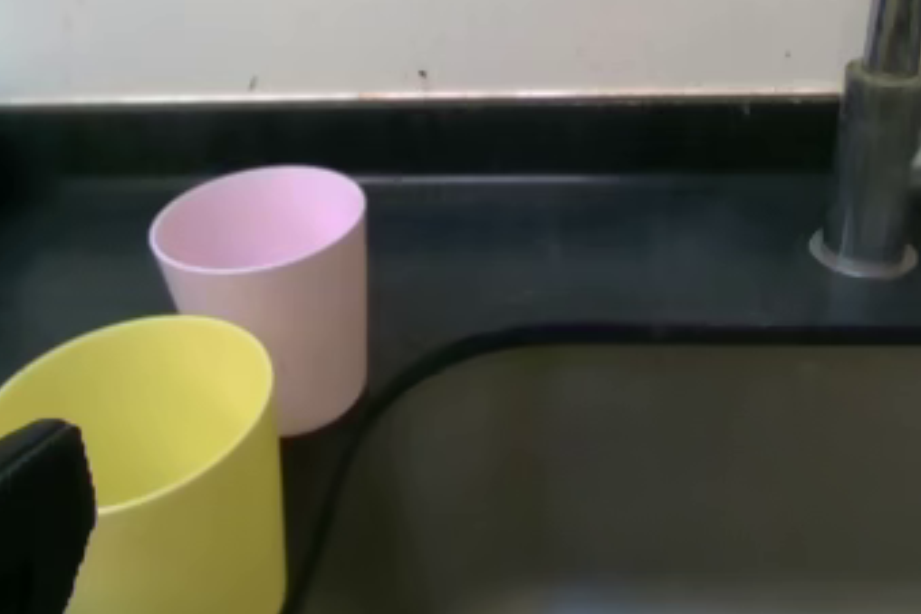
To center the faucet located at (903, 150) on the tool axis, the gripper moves 6.2 in to the right and 3.9 in down.
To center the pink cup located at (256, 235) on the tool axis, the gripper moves 4.3 in to the left and 4.4 in down.
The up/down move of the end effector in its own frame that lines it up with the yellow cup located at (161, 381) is 4.1 in down.
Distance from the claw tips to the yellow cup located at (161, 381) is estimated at 7.9 in.
